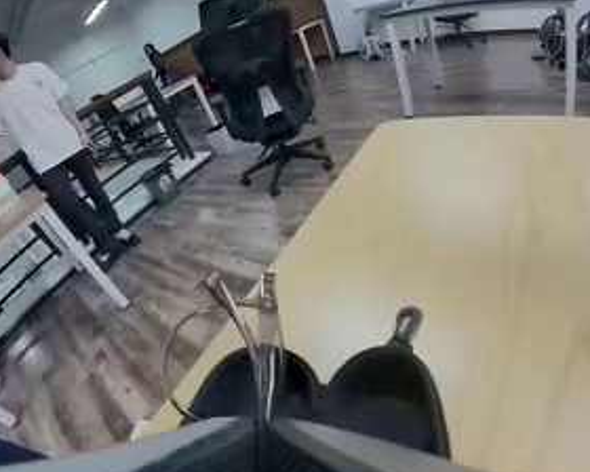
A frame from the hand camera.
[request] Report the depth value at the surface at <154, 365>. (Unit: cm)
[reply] 127.5
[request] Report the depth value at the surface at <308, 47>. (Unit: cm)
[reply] 550.6
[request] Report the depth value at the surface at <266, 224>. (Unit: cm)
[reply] 191.1
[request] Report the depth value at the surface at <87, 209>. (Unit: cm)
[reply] 204.8
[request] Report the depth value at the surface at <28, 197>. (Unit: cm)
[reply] 145.3
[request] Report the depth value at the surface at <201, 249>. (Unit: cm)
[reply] 192.2
